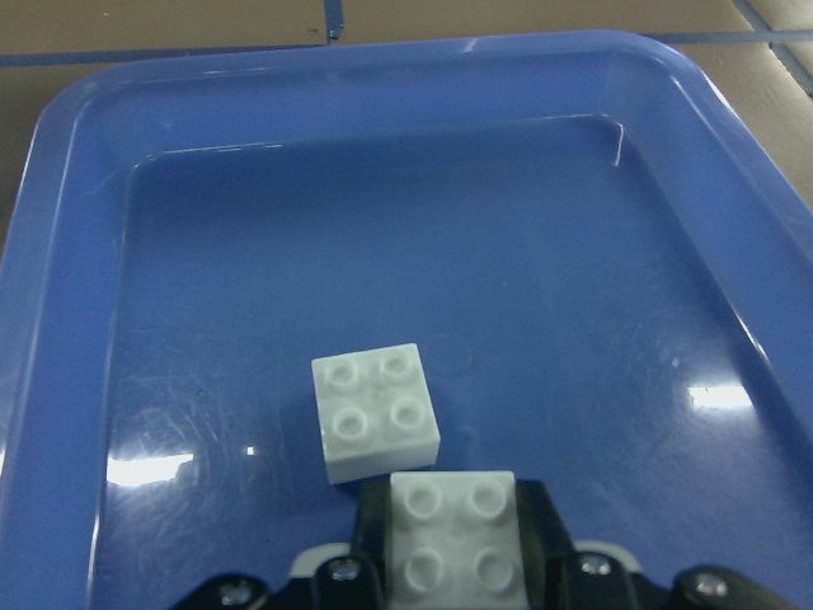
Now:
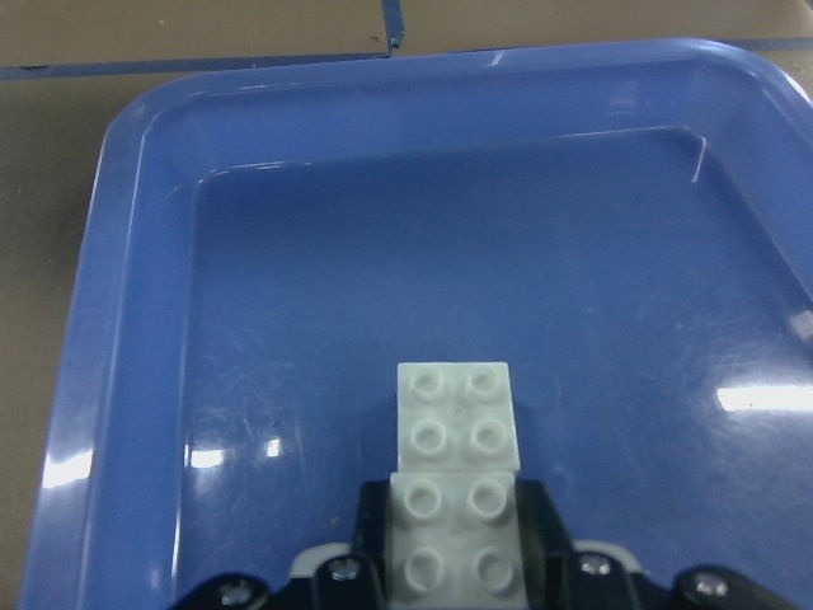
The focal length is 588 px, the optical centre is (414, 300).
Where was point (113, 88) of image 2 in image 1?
[56, 78]
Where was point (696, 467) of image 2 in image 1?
[594, 425]
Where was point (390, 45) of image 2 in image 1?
[329, 37]
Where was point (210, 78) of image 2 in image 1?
[144, 66]
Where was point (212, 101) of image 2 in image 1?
[146, 88]
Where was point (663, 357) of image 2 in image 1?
[570, 327]
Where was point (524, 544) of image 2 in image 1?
on the gripper
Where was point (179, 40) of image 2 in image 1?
[123, 32]
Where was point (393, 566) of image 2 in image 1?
on the gripper
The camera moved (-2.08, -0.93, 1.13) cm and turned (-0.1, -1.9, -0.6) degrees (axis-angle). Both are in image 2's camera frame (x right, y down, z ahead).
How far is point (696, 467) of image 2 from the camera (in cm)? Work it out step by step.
Match in image 1: (594, 425)
Lens distortion: small
Corrected for the turn = (594, 425) rotated by (0.1, 1.9, 0.6) degrees = (614, 427)
Shift in x = 614 - 696 = -82 px
Pixels from centre = 614 - 414 = 200 px
Depth = (focal length * move right - pixels from centre * move ahead) / shift = (588 * (-2.08) - 200 * 1.13) / (-82) = (-1223.04 - 226) / (-82) = -1449.04 / (-82) = 17.7 cm
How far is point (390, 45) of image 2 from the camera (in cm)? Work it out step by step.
Match in image 1: (329, 37)
Lens distortion: small
Corrected for the turn = (329, 37) rotated by (0.1, 1.9, 0.6) degrees = (352, 36)
Shift in x = 352 - 390 = -38 px
Pixels from centre = 352 - 414 = -62 px
Depth = (focal length * move right - pixels from centre * move ahead) / shift = (588 * (-2.08) - (-62) * 1.13) / (-38) = (-1223.04 - (-70.06)) / (-38) = -1152.98 / (-38) = 30.3 cm
